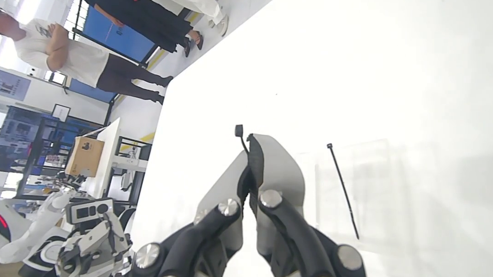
1. Check the length of the cardboard box. (Unit: feet)
about 0.9 feet
